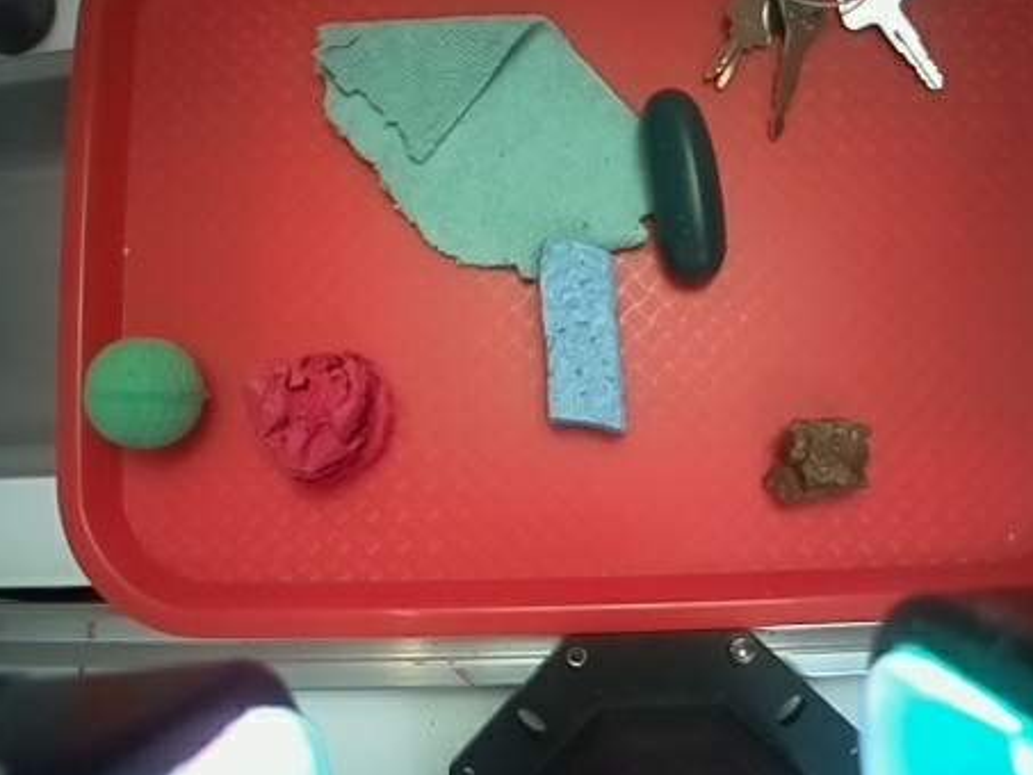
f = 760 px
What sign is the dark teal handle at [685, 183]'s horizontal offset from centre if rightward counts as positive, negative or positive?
positive
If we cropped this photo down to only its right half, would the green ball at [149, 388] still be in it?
no
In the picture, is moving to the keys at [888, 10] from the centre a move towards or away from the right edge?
towards
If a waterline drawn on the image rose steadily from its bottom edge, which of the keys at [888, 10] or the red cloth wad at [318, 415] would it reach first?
the red cloth wad
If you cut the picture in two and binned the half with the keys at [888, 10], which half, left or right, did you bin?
right
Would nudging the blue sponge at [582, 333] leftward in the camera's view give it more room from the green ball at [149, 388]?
no
